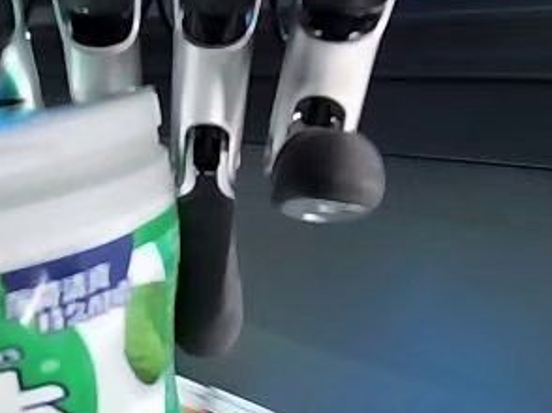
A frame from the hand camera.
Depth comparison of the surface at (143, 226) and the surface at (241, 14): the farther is the surface at (241, 14).
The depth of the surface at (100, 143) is eight centimetres.
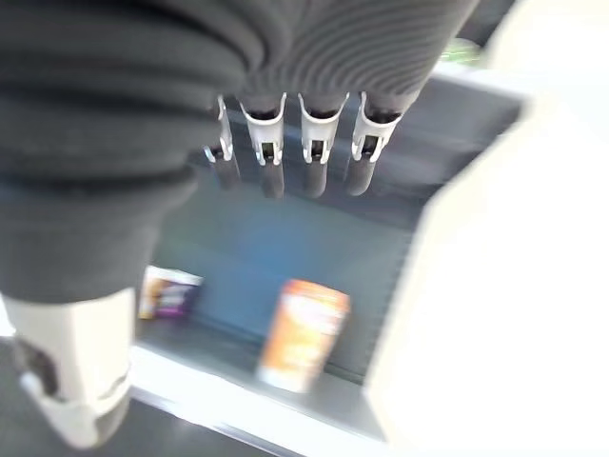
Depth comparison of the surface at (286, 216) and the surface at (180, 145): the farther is the surface at (286, 216).
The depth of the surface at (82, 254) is five centimetres.
